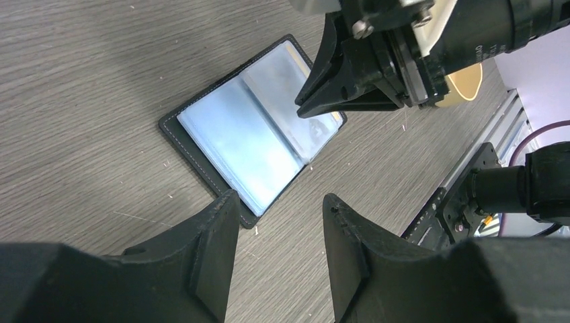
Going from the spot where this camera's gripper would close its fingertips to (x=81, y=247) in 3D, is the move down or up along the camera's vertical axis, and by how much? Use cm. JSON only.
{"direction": "down", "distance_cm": 3.2}

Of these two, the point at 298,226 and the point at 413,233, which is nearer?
the point at 298,226

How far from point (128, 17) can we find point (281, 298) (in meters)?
0.24

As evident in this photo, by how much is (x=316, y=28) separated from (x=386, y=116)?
12.9 centimetres

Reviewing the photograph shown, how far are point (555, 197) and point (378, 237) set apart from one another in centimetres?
35.1

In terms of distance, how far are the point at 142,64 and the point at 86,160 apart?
0.08 m

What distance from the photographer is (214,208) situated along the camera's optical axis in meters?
0.12

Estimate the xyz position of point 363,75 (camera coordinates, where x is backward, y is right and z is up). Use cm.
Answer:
(-13.4, 3.6, 4.1)

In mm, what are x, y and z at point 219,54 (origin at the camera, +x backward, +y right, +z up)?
(-236, -53, 88)

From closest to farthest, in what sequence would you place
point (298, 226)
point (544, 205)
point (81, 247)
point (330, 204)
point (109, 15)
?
1. point (330, 204)
2. point (81, 247)
3. point (109, 15)
4. point (298, 226)
5. point (544, 205)

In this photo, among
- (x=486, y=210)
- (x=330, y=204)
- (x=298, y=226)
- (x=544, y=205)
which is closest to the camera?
(x=330, y=204)

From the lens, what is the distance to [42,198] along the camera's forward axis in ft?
0.54

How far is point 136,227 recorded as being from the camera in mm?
186

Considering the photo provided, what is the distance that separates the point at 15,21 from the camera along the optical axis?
0.17m

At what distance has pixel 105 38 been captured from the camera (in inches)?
7.54

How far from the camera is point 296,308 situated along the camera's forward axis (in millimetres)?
242

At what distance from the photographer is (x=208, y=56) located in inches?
9.06

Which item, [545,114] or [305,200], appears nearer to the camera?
[305,200]

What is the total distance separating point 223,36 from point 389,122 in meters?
0.21

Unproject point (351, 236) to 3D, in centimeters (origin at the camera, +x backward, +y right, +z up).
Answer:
(-8.7, 2.0, -2.2)

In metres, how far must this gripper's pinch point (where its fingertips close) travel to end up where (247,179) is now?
0.08

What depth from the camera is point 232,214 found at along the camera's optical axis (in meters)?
0.12

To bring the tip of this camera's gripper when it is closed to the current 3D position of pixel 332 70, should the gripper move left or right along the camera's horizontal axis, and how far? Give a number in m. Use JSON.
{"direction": "right", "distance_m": 0.033}

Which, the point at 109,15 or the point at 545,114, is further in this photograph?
the point at 545,114

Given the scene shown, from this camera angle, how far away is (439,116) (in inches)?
16.13

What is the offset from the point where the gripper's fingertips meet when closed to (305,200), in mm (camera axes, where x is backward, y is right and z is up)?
(-113, 21, -15)

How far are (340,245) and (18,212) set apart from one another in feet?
0.57
